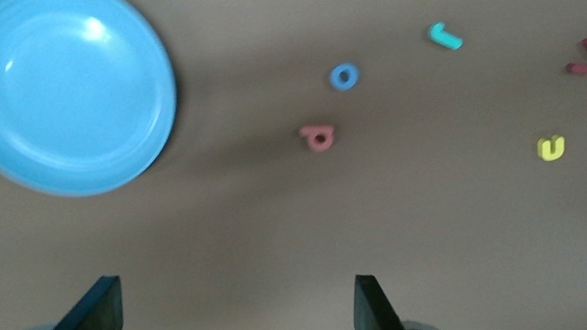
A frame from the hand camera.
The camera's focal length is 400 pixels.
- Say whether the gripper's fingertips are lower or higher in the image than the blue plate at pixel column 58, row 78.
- In the image, the gripper's fingertips appear lower than the blue plate at pixel column 58, row 78.
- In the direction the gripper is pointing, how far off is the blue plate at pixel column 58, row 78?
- Roughly 20.3 centimetres ahead of the tips.
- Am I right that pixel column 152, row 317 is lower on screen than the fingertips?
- Yes.
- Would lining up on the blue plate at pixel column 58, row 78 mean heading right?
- no
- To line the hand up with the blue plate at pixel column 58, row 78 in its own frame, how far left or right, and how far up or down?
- Shift 17.8 centimetres left and 9.6 centimetres up.
